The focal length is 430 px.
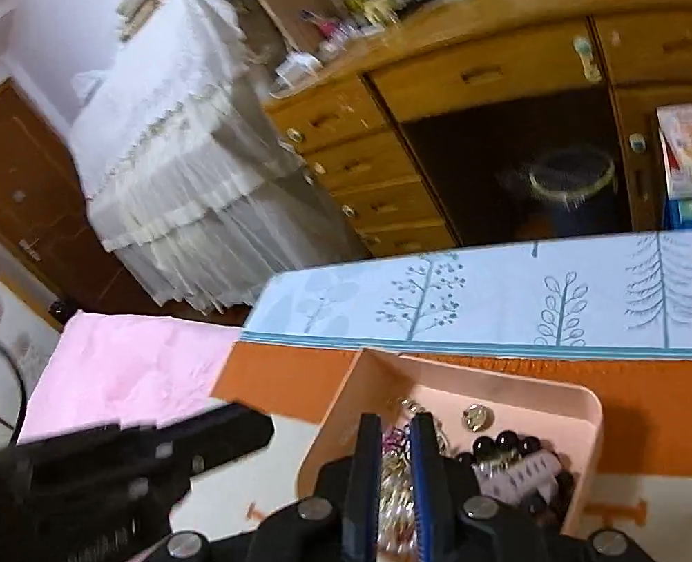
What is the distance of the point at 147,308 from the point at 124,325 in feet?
6.126

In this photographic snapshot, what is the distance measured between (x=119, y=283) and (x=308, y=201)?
2392mm

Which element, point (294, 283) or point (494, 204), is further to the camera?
point (494, 204)

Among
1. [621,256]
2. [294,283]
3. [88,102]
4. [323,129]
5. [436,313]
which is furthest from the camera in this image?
[88,102]

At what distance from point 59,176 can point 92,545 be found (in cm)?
352.1

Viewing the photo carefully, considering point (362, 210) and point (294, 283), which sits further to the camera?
point (362, 210)

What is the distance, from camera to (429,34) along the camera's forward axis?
780 mm

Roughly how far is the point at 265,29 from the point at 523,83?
817mm

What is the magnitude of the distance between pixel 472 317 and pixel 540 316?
2.29 inches

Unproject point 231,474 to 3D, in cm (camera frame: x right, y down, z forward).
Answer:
(-11.4, 18.2, 36.5)

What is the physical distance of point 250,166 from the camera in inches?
47.12

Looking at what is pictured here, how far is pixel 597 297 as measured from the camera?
277 mm

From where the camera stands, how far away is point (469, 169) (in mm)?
1162

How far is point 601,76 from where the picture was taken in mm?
623

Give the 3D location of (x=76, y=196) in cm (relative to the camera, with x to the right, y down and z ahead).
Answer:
(-213.8, -69.8, 280.4)

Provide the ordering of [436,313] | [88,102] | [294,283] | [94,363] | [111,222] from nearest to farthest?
[436,313] < [294,283] < [94,363] < [88,102] < [111,222]

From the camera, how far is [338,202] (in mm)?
1273

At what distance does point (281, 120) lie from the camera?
108.3 centimetres

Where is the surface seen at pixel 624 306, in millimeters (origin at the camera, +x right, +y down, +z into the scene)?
(201, 16, 258)

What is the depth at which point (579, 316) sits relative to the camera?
27.7 cm

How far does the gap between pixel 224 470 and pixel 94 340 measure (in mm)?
1178

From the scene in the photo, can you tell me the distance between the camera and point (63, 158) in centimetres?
269.7

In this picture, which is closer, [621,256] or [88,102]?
[621,256]
